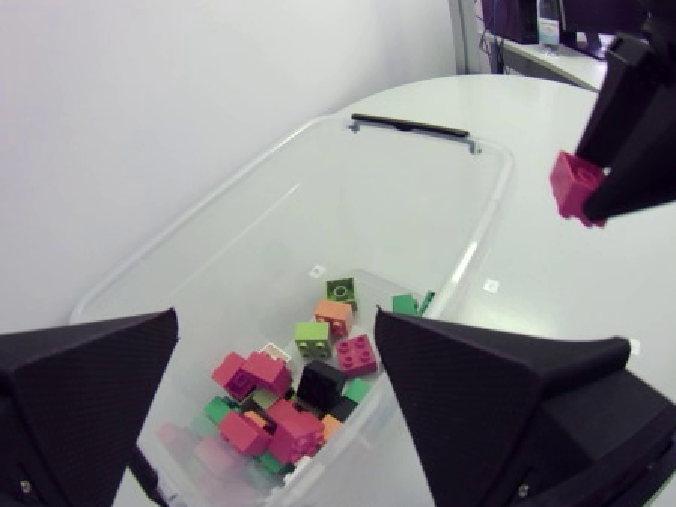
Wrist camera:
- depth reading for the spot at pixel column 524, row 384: 47 mm
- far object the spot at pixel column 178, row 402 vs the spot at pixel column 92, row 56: the spot at pixel column 92, row 56
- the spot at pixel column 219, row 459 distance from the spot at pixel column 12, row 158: 434 mm
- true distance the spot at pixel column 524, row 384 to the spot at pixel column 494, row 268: 350 mm
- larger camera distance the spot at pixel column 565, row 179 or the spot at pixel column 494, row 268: the spot at pixel column 494, row 268
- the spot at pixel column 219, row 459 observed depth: 185 mm
